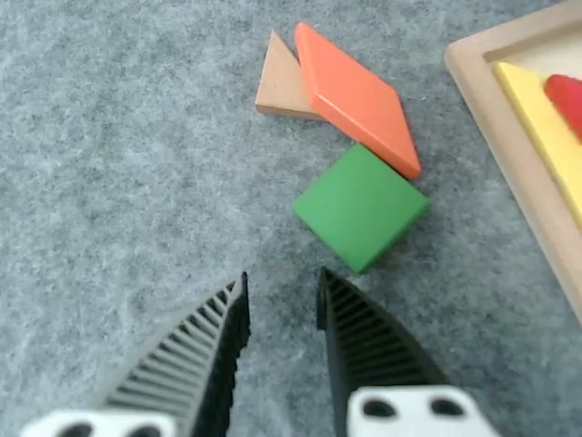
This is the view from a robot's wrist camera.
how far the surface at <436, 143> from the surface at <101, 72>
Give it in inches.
5.6 in
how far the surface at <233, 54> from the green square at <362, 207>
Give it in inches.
3.3 in
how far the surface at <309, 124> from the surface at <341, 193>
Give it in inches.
1.4 in
